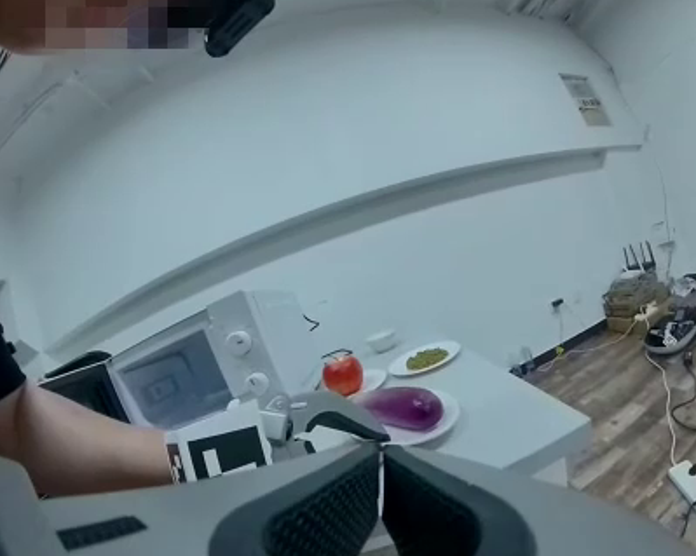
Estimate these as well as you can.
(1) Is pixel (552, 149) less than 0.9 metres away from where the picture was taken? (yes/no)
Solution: no
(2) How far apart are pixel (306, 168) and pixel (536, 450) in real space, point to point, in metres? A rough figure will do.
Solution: Best guess: 1.64 metres.
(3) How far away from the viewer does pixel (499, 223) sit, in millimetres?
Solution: Estimated at 1633 millimetres.
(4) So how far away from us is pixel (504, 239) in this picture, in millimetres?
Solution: The camera is 1625 millimetres from pixel (504, 239).
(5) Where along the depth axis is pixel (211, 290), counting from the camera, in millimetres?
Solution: 1609 millimetres, roughly.
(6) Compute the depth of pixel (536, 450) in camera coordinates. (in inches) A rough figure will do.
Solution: Pixel (536, 450) sits about 6 inches away.
